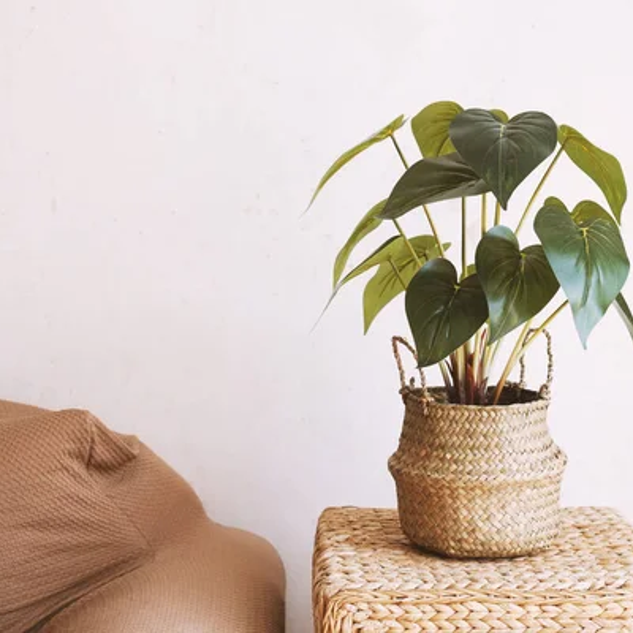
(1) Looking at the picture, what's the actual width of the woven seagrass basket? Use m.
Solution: 0.23 meters
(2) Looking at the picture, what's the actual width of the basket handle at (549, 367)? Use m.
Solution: 0.04 meters
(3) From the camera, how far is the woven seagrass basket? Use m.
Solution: 2.06 meters
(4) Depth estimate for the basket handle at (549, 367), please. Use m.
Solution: 2.15 meters
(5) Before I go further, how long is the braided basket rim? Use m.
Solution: 0.20 meters
